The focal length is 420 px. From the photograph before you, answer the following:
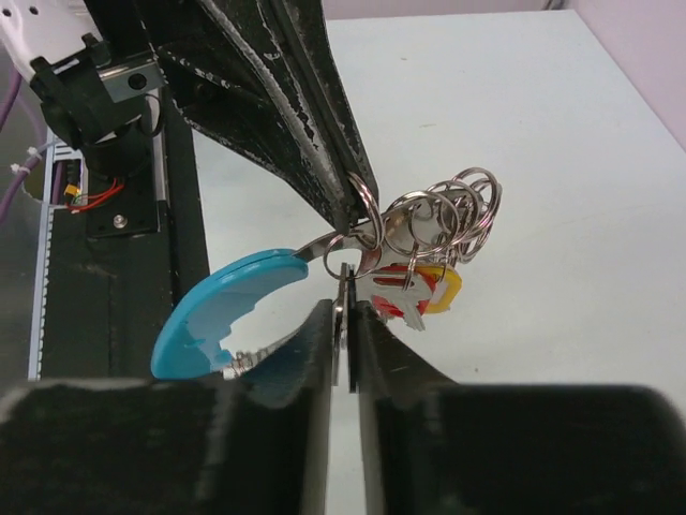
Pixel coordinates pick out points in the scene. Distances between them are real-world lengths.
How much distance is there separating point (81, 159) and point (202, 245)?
0.18 meters

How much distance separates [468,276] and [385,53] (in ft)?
1.27

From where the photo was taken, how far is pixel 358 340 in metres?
0.12

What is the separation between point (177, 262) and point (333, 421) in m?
0.23

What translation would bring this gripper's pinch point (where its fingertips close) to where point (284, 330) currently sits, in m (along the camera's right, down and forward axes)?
(-0.062, 0.054, 0.271)

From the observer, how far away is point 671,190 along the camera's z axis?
58.6 cm

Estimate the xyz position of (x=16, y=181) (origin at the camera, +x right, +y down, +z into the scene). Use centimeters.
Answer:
(-36.7, -8.7, 45.9)

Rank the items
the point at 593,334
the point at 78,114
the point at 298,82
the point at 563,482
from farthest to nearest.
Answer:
the point at 593,334 > the point at 78,114 > the point at 298,82 > the point at 563,482

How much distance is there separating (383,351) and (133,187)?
0.46 metres

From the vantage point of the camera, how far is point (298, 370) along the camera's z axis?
3.34 inches

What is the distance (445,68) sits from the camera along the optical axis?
2.127 feet

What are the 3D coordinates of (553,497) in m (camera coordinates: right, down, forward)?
(0.015, 0.017, 0.030)

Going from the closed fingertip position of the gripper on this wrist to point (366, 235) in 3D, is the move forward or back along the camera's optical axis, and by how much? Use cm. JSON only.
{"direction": "back", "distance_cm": 2.7}

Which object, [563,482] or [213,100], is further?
[213,100]

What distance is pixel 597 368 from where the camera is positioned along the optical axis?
1.446 feet

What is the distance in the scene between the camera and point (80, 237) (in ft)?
1.44

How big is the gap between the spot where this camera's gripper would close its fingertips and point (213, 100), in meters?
0.08

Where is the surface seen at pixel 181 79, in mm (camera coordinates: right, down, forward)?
(-55, -60, 137)

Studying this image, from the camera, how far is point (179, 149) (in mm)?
515

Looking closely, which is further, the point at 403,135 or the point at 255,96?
the point at 403,135

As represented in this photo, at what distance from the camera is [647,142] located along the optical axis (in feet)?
2.06

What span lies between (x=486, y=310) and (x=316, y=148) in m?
0.40

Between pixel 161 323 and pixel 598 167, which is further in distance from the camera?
pixel 598 167

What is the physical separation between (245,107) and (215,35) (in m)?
0.02

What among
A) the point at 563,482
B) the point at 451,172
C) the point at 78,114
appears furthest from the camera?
the point at 451,172

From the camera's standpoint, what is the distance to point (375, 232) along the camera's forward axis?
0.12m

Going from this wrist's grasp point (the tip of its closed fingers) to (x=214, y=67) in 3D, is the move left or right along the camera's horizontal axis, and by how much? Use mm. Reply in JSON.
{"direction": "left", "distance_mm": 39}
